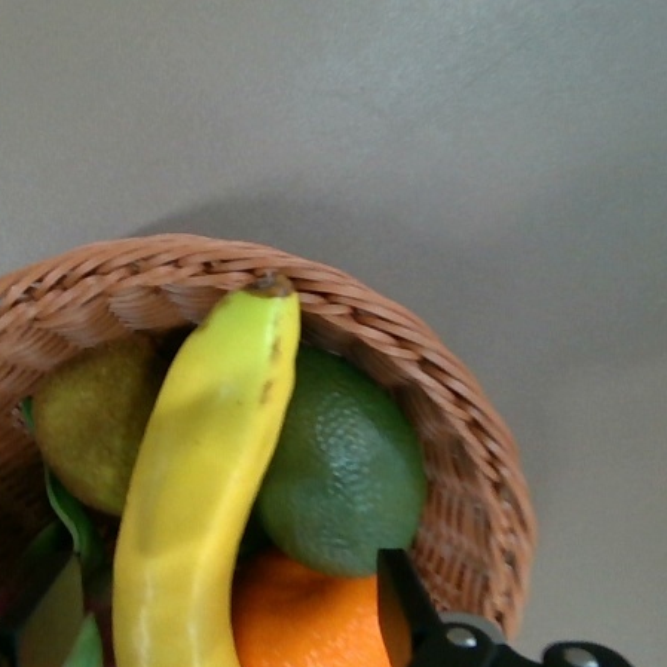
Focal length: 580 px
Q: Follow the gripper's pointing line: does it get within 1.6 in of the banana at pixel (196, 504)?
A: Yep.
